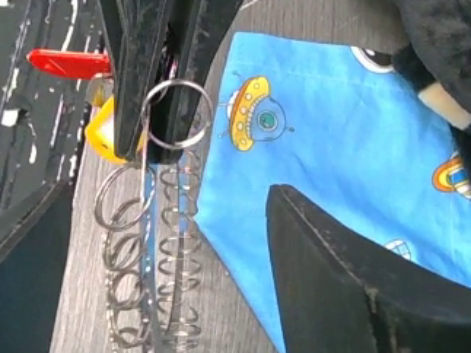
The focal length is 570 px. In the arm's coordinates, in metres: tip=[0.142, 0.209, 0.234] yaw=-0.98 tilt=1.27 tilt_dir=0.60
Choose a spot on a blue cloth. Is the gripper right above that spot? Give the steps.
Blue cloth: pixel (315, 117)
Where the gripper would land: (183, 295)
Gap right in the picture: about 0.090 m
Gap up in the picture: about 0.115 m
Picture right, in the arm's axes = (cos(yaw), sin(yaw)) = (cos(-0.98), sin(-0.98)) = (0.557, -0.830)
Picture up, in the arm's axes = (-sin(yaw), cos(yaw)) = (0.830, 0.557)
Move = gap right * picture right + gap up * picture up = 0.090 * (0.557, -0.830) + 0.115 * (0.830, 0.557) = (0.146, -0.011) m
Target = tip + move = (0.142, 0.209) + (0.146, -0.011) = (0.288, 0.198) m
Length of the move = sqrt(0.146^2 + (-0.011)^2) = 0.146 m
Lined up (within 0.02 m)? 0.146 >= 0.02, so no
